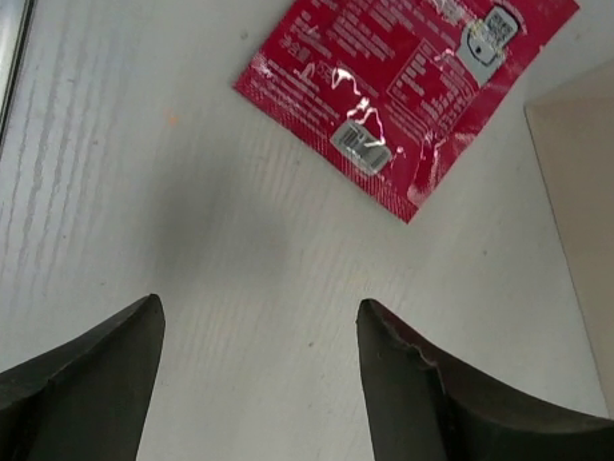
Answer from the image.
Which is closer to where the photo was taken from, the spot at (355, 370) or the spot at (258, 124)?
Looks like the spot at (258, 124).
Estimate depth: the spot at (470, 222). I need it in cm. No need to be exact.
Roughly 23 cm from the viewpoint.
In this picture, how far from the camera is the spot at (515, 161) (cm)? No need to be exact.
The camera is 23 cm from the spot at (515, 161).
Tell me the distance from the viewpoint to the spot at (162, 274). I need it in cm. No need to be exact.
I'd say 20 cm.
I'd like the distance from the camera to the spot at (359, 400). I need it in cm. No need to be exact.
That's 23 cm.
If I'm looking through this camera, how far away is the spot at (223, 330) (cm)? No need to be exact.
Maybe 21 cm.
